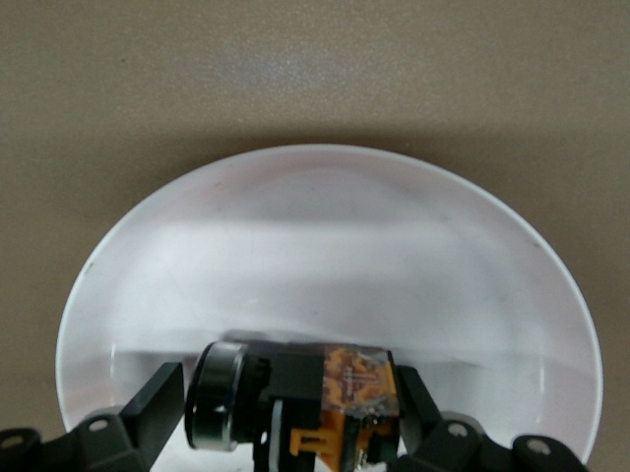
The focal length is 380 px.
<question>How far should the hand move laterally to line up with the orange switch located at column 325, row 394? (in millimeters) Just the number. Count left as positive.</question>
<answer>-13</answer>
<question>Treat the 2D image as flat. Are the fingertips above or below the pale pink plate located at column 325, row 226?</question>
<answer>below</answer>
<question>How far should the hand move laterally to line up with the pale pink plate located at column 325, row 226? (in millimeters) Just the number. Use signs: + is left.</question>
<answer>-13</answer>
